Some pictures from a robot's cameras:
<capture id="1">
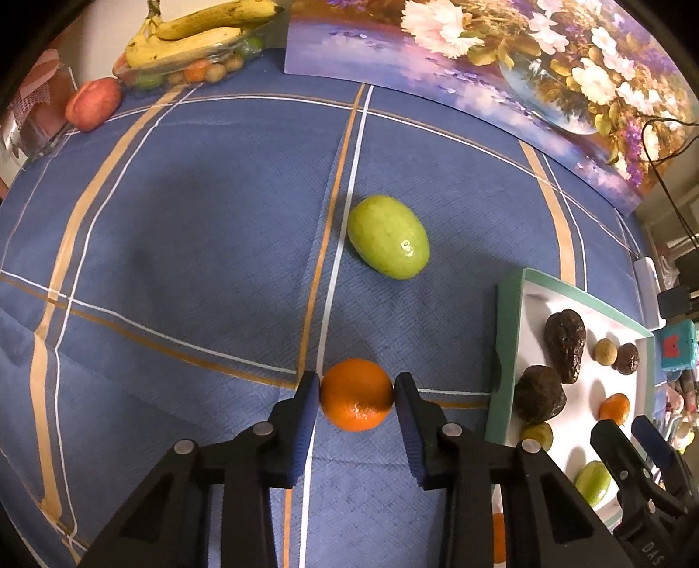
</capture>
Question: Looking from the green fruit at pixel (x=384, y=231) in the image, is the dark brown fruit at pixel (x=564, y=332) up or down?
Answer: down

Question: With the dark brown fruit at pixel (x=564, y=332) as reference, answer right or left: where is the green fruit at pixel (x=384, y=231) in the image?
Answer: left

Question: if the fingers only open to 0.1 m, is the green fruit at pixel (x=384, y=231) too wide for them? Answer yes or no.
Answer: No

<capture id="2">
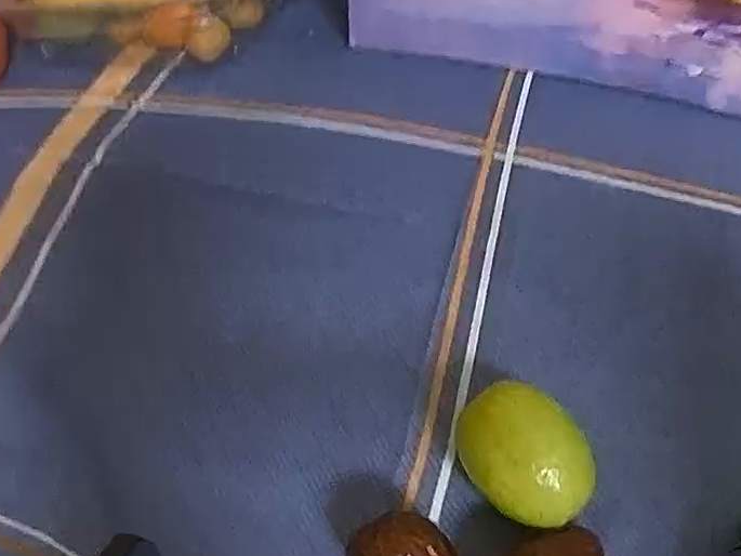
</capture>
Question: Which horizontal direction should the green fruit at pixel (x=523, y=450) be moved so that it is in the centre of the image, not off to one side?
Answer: left

